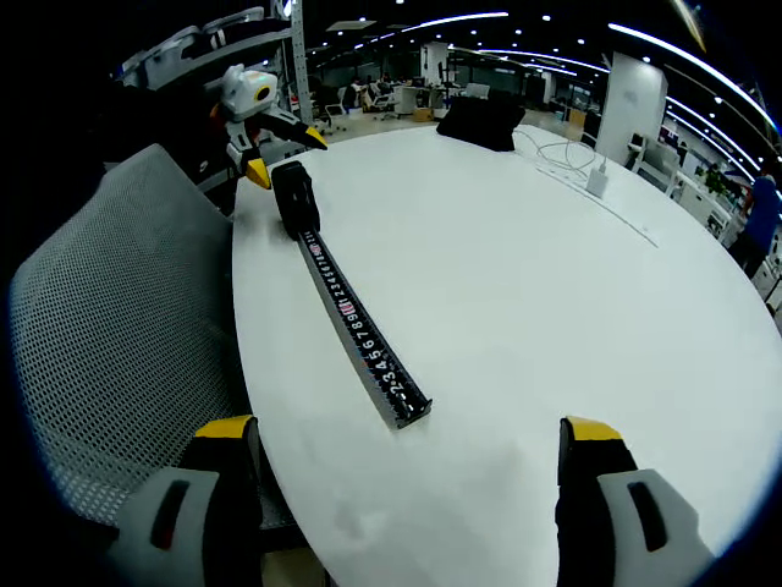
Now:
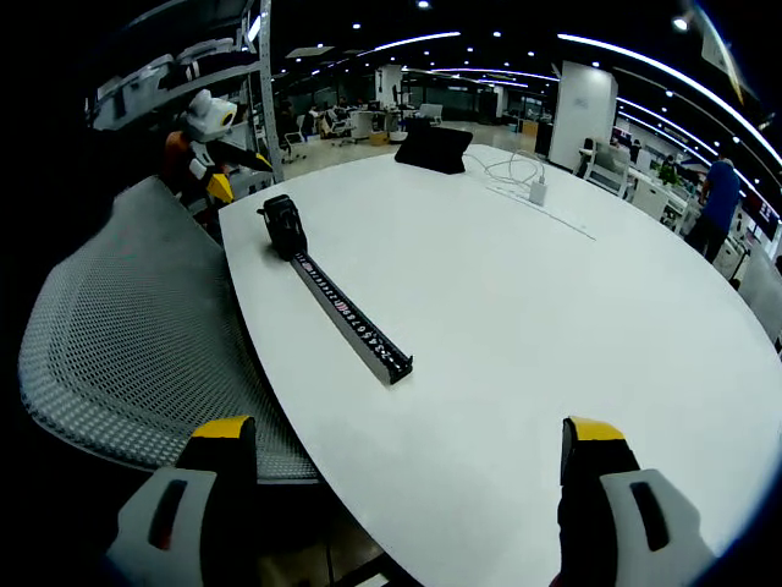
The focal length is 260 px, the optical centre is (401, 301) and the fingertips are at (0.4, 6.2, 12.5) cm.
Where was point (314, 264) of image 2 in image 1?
[324, 247]
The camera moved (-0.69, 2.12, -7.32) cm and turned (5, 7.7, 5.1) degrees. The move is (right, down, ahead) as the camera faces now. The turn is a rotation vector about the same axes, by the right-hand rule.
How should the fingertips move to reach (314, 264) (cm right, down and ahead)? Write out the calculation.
Same point in image 1: (324, 247)
Lens distortion: small
Corrected for the turn = (324, 247) rotated by (-5, -7.7, -5.1) degrees = (282, 277)
Disparity in x = 282 - 314 = -32 px
Pixels from centre = 282 - 401 = -119 px
Depth = (focal length × move right - pixels from centre × move ahead) / disparity = (260 × (-0.69) - (-119) × (-7.32)) / (-32) = (-179.4 - 871.08) / (-32) = -1050.48 / (-32) = 32.8 cm
Right of the camera ≈ -11.5 cm
Down from the camera ≈ -4.8 cm
From the fingertips = (right, down, depth) - fingertips = (-11.5, -4.8, 32.8) - (0.4, 6.2, 12.5) = (-11.9, -11.0, 20.3) cm
Would the fingertips close on that exact spot? no
